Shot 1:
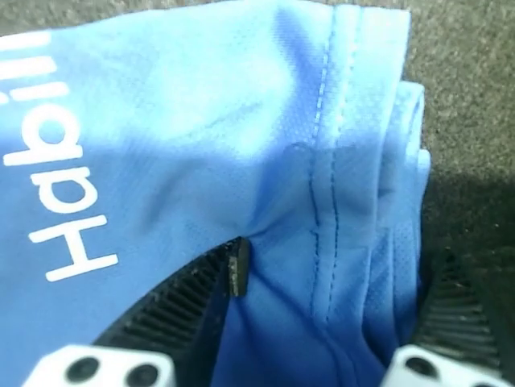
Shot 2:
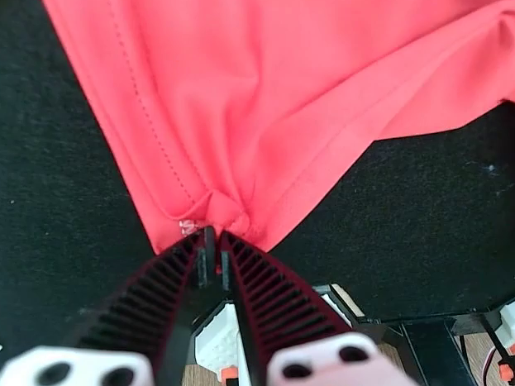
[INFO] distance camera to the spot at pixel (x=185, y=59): 120 mm.
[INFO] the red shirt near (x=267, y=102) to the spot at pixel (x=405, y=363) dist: 222 mm.
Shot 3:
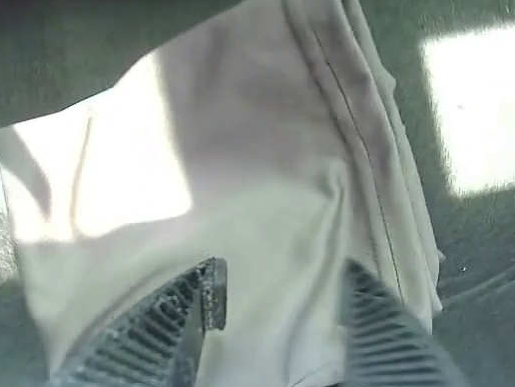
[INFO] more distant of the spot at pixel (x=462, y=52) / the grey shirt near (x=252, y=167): The spot at pixel (x=462, y=52).
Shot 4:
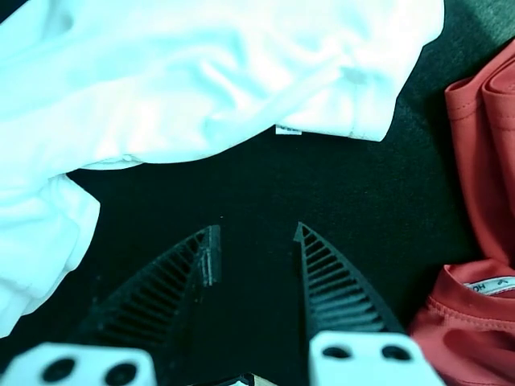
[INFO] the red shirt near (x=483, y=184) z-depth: 203 mm.
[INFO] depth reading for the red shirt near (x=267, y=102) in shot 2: 131 mm.
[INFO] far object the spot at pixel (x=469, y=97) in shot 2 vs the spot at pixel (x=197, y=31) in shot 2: The spot at pixel (x=469, y=97) in shot 2.
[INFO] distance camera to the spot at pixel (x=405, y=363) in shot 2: 264 mm.
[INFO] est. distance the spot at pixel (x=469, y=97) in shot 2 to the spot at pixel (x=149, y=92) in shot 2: 113 mm.
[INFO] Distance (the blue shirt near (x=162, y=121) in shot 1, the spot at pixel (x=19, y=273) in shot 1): 64 mm.
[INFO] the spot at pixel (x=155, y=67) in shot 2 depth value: 121 mm.
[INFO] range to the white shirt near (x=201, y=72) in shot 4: 173 mm.
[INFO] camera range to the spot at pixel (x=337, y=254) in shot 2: 207 mm.
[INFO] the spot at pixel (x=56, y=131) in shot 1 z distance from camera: 109 mm.
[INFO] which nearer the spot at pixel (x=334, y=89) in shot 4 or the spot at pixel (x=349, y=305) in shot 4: The spot at pixel (x=349, y=305) in shot 4.
